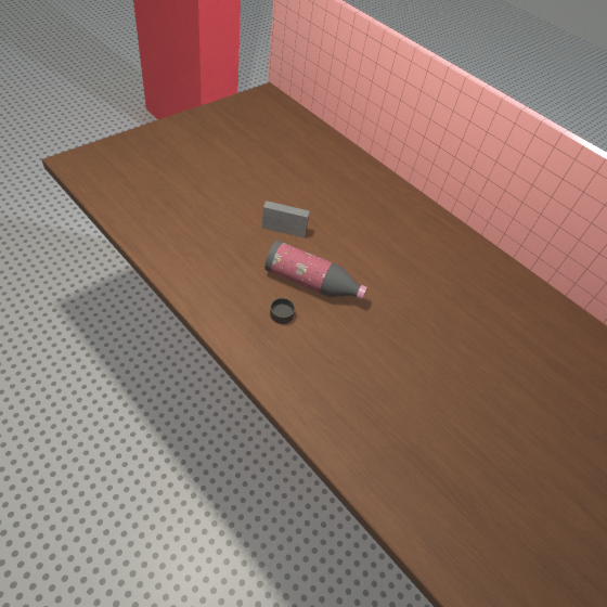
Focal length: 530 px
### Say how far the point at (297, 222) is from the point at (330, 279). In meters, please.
~0.192 meters

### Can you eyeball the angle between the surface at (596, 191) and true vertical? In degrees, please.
~0°

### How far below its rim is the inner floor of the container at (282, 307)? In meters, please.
~0.018 meters

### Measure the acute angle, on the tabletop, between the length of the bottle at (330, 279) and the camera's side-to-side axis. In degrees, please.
~24°

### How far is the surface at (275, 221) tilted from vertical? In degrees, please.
~0°

